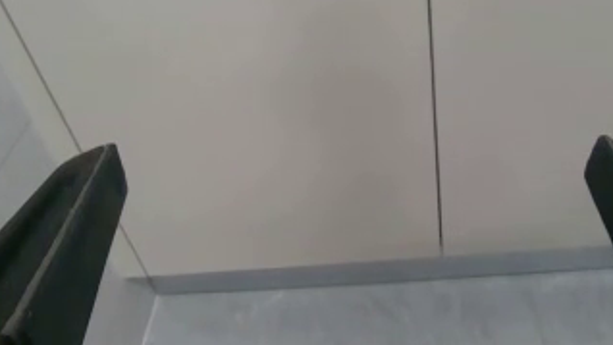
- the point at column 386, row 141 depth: 684 millimetres.
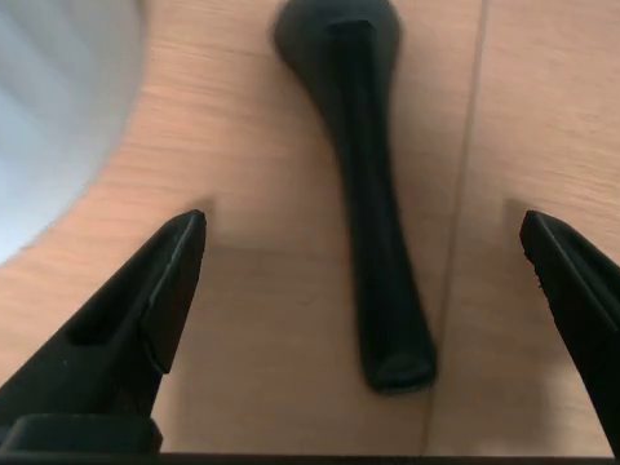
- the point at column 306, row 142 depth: 150 millimetres.
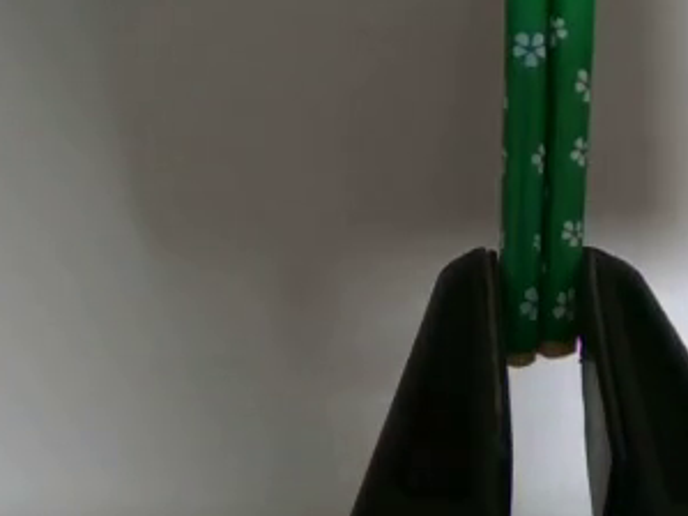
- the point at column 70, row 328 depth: 168 millimetres.
